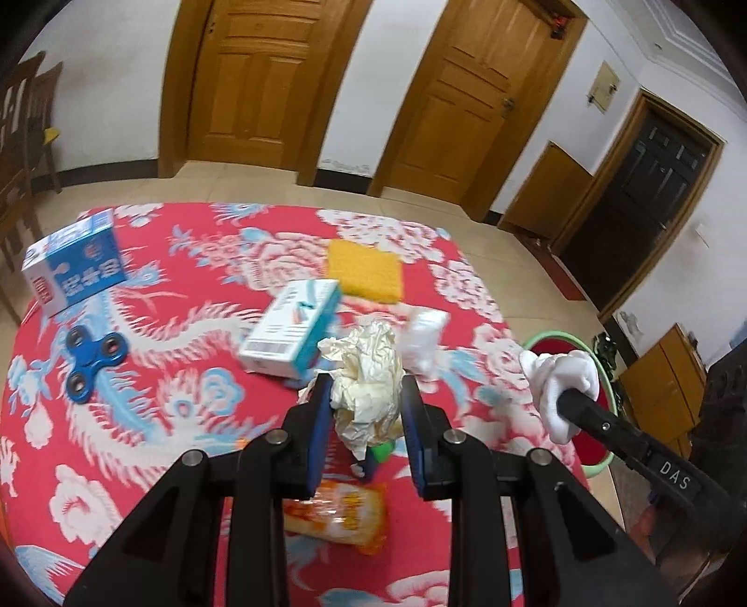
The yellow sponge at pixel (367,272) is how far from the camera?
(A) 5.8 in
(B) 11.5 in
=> (B)
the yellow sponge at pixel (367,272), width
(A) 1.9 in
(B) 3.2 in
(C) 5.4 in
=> (B)
